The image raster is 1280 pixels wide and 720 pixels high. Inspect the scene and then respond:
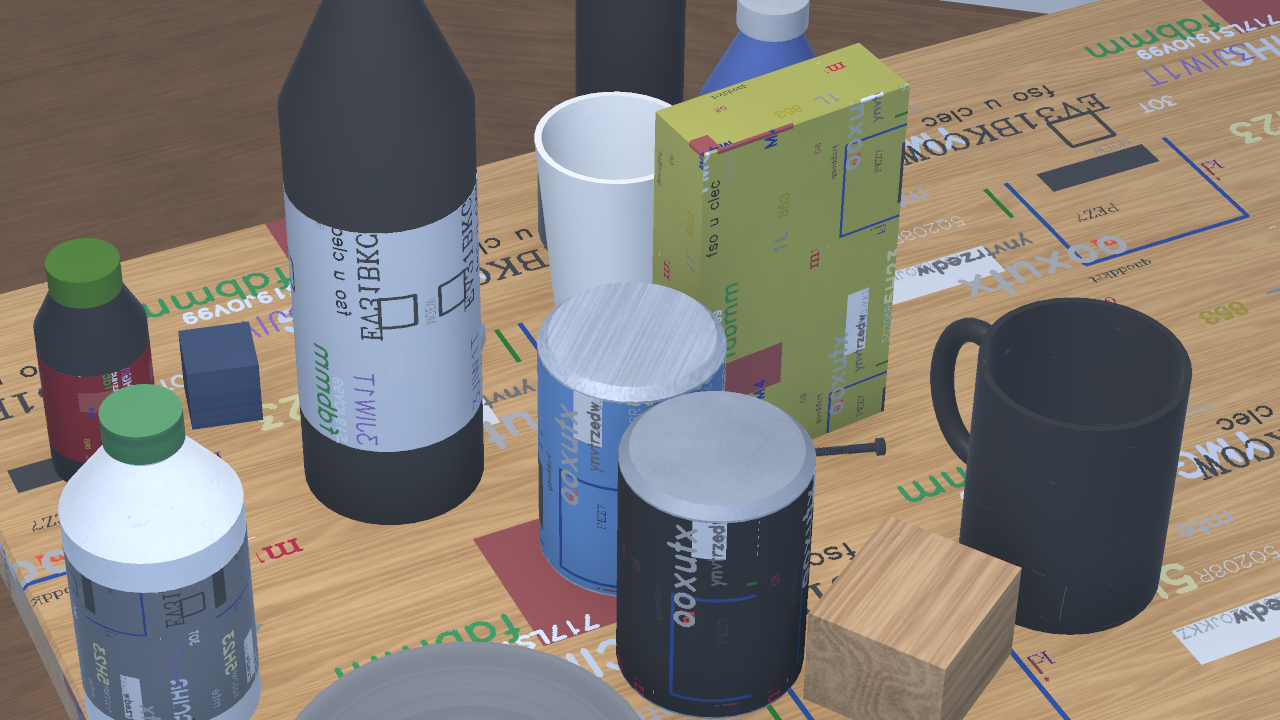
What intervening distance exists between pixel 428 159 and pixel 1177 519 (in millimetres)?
356

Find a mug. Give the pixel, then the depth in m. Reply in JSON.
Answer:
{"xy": [1062, 474], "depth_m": 1.187}

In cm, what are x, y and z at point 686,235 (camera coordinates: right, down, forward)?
(1.8, -4.9, 123.3)

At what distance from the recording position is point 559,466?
121.9 cm

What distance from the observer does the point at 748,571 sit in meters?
1.148

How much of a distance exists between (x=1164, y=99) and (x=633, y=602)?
1.629 feet

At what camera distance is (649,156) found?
134.5cm

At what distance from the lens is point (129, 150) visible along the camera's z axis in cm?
297.1

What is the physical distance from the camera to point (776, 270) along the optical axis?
4.123 ft

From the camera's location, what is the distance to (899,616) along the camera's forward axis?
117.9cm

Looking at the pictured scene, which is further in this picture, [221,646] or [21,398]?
[21,398]

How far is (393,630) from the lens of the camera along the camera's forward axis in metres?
1.236

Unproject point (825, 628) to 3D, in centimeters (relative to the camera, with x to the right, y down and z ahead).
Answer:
(7.1, 10.2, 118.0)

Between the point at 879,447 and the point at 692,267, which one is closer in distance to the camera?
the point at 692,267

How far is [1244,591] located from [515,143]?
125.7 cm

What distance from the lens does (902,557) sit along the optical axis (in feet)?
3.953

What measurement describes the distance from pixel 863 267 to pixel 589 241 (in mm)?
117
